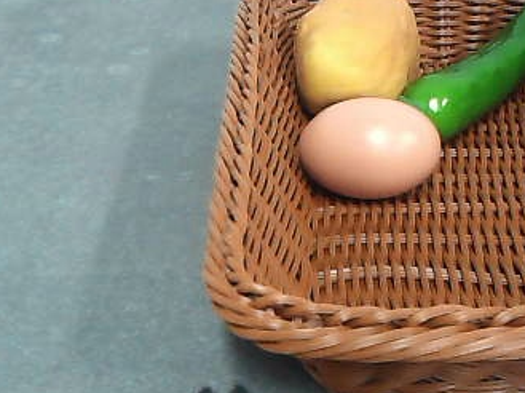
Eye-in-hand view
<question>Is pulling the pink egg at (x=366, y=146) to the left in the photo a way to move it away from the green pepper at (x=455, y=96)?</question>
<answer>yes</answer>
<question>To bring the pink egg at (x=366, y=146) toward the green pepper at (x=455, y=96), should the gripper drag it rightward in the image?</question>
<answer>yes</answer>
